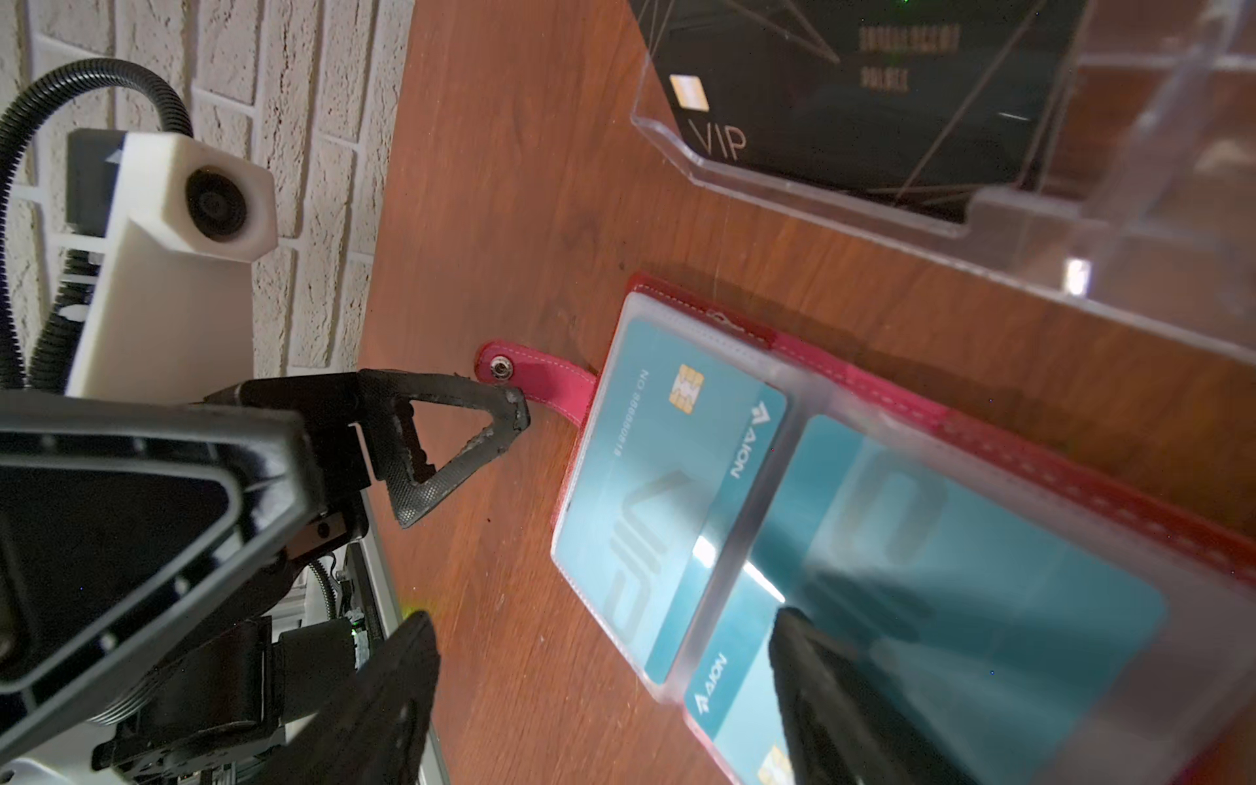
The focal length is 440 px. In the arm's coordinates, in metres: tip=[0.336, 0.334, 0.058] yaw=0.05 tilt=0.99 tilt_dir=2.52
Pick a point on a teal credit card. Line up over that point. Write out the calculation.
Teal credit card: at (678, 443)
Where the gripper would land: (689, 597)
Offset right in the image ≈ -0.003 m
Offset up in the image ≈ 0.037 m
Image right, in the arm's axes = (cos(yaw), sin(yaw)) = (cos(0.05), sin(0.05)) = (0.999, 0.050)
Image up, in the arm's axes = (-sin(yaw), cos(yaw)) = (-0.050, 0.999)
Move = offset right * image right + offset up * image up = -0.003 * (0.999, 0.050) + 0.037 * (-0.050, 0.999) = (-0.005, 0.037) m
Goal = tip + move = (0.336, 0.334) + (-0.005, 0.037) = (0.331, 0.371) m
Distance to move = sqrt((-0.005)^2 + 0.037^2) = 0.037 m
Lined up before moving (within 0.02 m)? 0.037 >= 0.02, so no
